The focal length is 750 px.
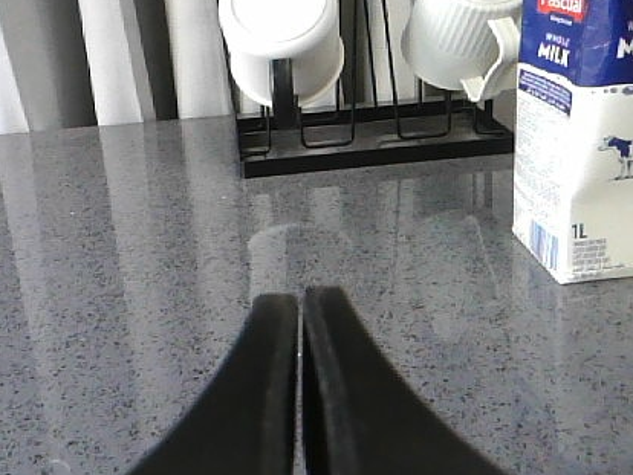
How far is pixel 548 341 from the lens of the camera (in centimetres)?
35.4

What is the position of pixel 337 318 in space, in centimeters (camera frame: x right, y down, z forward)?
(0.3, 1.1, 10.1)

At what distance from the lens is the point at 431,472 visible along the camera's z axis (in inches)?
2.77

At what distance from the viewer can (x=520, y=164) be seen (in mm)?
437

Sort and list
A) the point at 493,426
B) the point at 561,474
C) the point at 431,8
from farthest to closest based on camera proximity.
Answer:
1. the point at 431,8
2. the point at 493,426
3. the point at 561,474

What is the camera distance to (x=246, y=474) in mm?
71

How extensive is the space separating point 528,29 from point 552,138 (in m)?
0.066

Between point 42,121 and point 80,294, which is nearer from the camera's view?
point 80,294

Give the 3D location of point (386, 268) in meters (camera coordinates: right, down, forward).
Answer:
(0.039, 0.017, 0.429)

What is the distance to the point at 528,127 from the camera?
419 mm

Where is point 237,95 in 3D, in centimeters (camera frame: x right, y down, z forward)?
(-8.0, -14.4, 75.2)

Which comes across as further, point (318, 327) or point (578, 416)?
point (578, 416)

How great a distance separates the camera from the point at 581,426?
0.303 m

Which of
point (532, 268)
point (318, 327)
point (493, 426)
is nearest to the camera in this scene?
point (318, 327)

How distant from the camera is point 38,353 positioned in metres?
0.376

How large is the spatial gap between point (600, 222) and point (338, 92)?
14.39 inches

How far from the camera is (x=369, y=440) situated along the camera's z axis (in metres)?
0.075

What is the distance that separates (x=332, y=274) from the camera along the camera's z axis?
1.406 ft

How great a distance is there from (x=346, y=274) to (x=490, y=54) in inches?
8.82

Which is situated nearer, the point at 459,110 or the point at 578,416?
the point at 578,416

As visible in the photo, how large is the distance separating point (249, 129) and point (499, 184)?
0.807 ft

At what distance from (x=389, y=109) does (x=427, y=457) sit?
640mm

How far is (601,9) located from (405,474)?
12.53 inches
